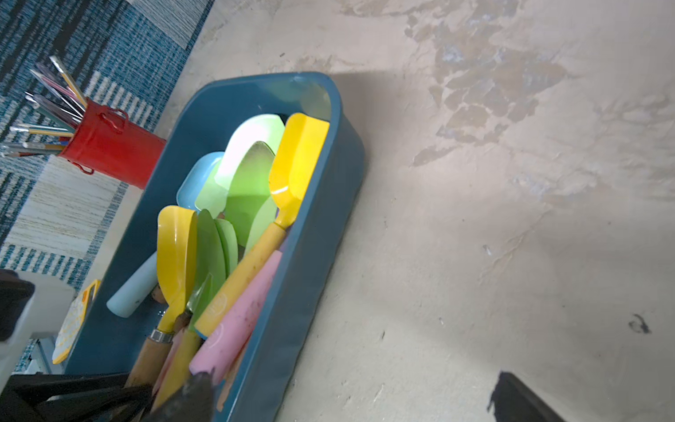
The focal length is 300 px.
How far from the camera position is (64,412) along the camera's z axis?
19.5 cm

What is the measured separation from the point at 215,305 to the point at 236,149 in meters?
0.157

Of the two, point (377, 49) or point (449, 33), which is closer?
point (449, 33)

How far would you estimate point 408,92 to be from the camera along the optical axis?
27.1 centimetres

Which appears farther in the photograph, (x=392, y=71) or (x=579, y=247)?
(x=392, y=71)

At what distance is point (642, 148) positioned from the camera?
6.31 inches

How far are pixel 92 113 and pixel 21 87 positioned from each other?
19.8cm

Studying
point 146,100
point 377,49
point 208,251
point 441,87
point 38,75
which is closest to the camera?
point 441,87

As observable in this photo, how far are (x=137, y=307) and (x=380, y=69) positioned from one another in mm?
365

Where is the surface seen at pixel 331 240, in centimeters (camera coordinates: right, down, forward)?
(-0.4, 2.2, 23.6)

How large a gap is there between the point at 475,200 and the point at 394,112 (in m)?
0.112

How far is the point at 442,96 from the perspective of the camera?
24.9cm

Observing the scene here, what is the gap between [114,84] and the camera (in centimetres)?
62.3

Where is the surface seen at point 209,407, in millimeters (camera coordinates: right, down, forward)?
(-40, 57, 93)

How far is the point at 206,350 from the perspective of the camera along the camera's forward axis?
0.724ft

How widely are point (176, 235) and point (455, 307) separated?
23.7cm

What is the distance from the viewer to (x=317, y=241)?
21.8 cm

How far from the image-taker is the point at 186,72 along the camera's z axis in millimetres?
613

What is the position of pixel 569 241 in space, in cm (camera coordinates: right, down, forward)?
(13.6, 1.7, 16.6)

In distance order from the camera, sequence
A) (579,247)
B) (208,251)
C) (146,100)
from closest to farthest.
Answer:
(579,247), (208,251), (146,100)

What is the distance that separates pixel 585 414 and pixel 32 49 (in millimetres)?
821

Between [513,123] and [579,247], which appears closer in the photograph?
[579,247]

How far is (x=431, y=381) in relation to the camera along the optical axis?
0.182 meters
